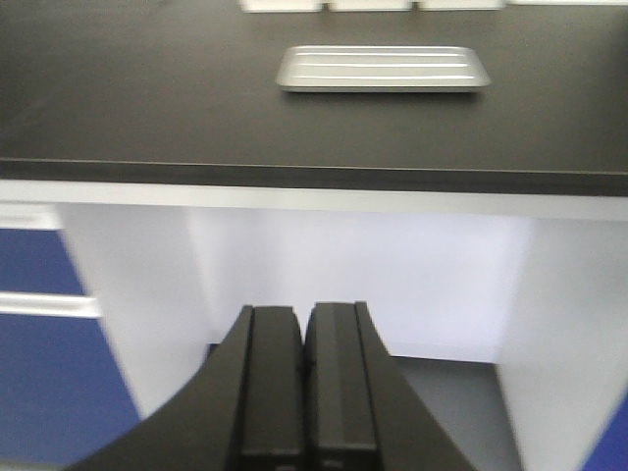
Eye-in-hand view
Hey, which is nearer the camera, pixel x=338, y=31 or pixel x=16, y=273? pixel x=16, y=273
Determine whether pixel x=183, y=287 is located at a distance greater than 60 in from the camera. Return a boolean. false
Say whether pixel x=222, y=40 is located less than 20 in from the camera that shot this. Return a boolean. false
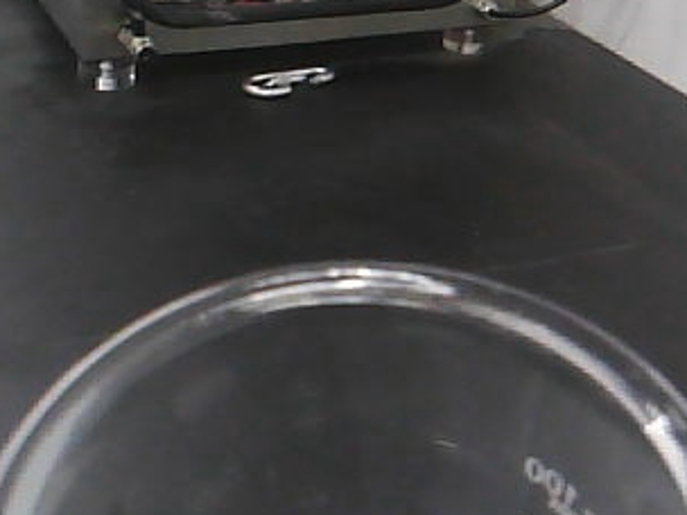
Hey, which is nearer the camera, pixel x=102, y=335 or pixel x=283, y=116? pixel x=102, y=335
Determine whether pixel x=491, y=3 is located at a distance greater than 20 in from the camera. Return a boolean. true
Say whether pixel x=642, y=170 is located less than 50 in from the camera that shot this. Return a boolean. true
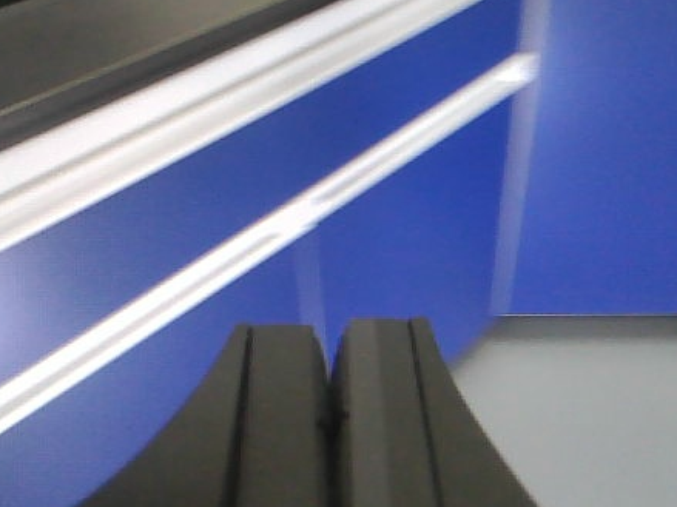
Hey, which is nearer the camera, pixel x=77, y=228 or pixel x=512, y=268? pixel x=77, y=228
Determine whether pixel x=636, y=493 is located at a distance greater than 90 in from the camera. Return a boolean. false
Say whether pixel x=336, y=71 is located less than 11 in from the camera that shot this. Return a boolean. false
